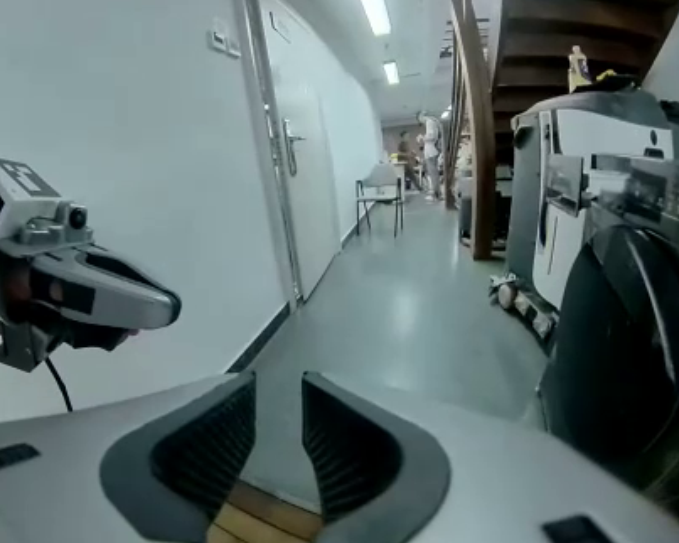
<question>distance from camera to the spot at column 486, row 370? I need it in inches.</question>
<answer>Looks like 42.8 in.</answer>
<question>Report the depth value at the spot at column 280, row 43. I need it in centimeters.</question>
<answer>About 126.0 cm from the camera.</answer>
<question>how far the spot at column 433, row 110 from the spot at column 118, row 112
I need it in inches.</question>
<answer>That's roughly 188.0 in.</answer>
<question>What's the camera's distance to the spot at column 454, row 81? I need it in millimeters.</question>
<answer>Looks like 2287 mm.</answer>
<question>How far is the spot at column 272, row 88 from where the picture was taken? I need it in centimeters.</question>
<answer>The camera is 117.7 cm from the spot at column 272, row 88.</answer>
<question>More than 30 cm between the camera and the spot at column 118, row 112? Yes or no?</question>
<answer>yes</answer>
